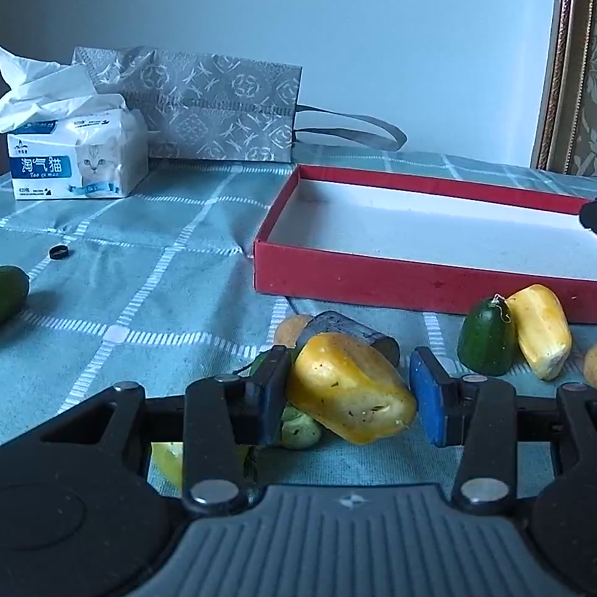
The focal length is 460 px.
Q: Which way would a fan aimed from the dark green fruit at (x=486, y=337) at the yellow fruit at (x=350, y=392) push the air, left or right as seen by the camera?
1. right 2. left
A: 2
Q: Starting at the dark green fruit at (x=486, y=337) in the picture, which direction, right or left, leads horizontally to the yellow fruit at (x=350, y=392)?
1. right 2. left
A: 2
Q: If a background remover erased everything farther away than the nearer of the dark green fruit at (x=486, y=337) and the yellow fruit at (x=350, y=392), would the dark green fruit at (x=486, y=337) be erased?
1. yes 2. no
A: 1
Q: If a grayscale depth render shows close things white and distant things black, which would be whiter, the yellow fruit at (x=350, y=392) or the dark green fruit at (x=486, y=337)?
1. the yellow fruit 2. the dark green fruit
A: 1
